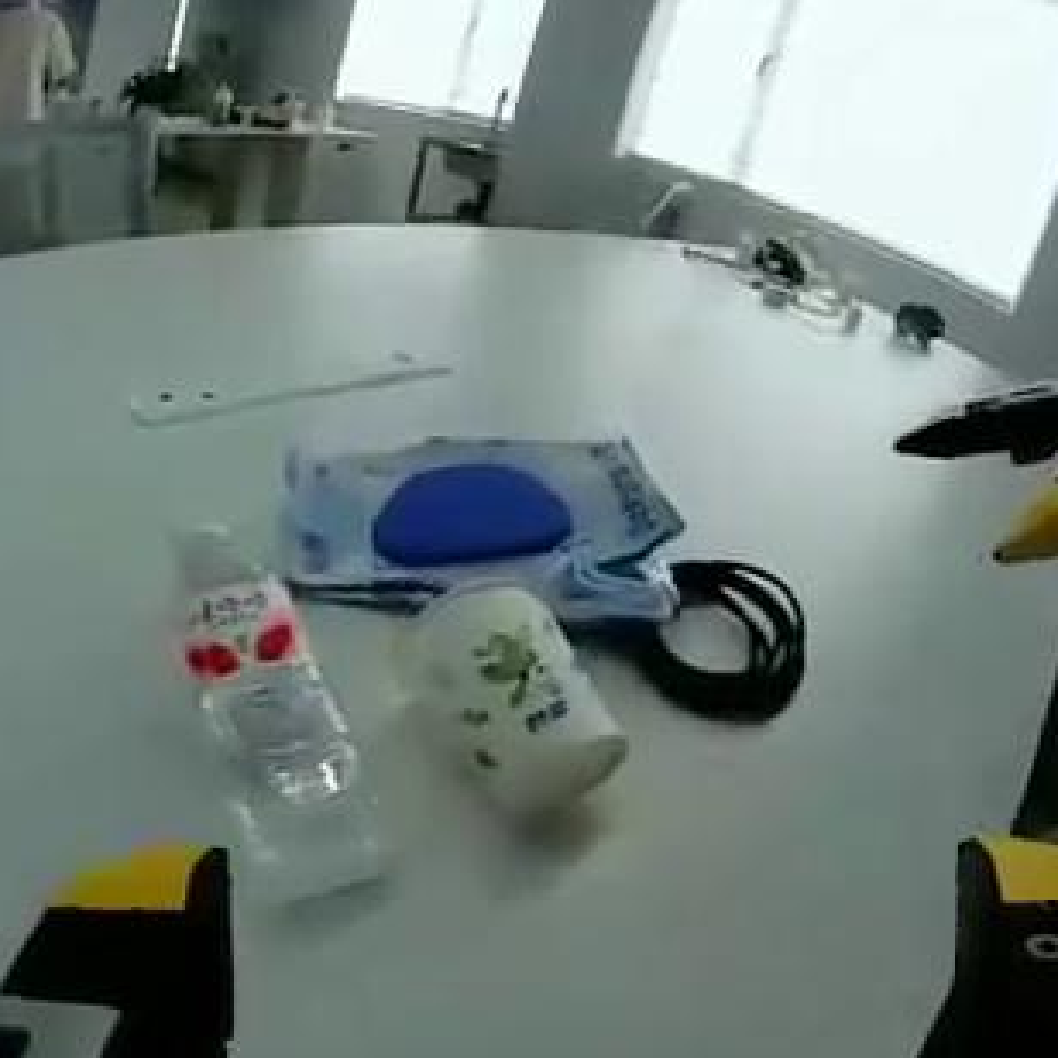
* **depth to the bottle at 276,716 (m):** 0.225
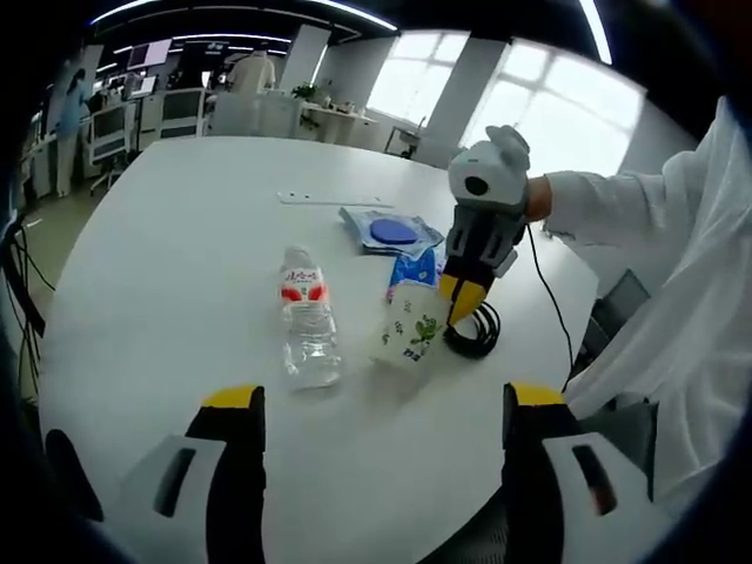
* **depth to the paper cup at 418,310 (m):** 0.224
